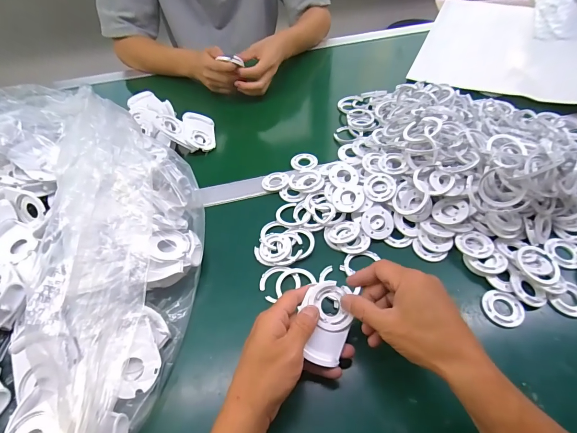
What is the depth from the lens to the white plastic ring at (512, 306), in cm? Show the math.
Edge pixels: (482, 308), (524, 308)
Actual span parallel to the image plane: about 4.9 cm
Span in pixels = 524 - 482 = 42 px
Focal length: about 330 px
Depth = focal length * actual span / span in pixels = 330 * 4.9 / 42 = 38.5 cm
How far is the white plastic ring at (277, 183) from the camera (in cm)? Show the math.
Edge pixels: (261, 184), (288, 179)
Actual span parallel to the image plane: about 4.5 cm
Span in pixels = sqrt((288 - 261)^2 + (184 - 179)^2) = 27 px
Depth = focal length * actual span / span in pixels = 330 * 4.5 / 27 = 55.0 cm
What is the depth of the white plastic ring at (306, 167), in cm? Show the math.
Edge pixels: (290, 163), (317, 160)
Actual span parallel to the image plane: about 4.7 cm
Span in pixels = sqrt((317 - 290)^2 + (163 - 160)^2) = 27 px
Depth = focal length * actual span / span in pixels = 330 * 4.7 / 27 = 57.4 cm
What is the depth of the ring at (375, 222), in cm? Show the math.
Edge pixels: (377, 205), (377, 239)
Actual span parallel to the image plane: about 4.8 cm
Span in pixels = 239 - 205 = 34 px
Depth = focal length * actual span / span in pixels = 330 * 4.8 / 34 = 46.6 cm
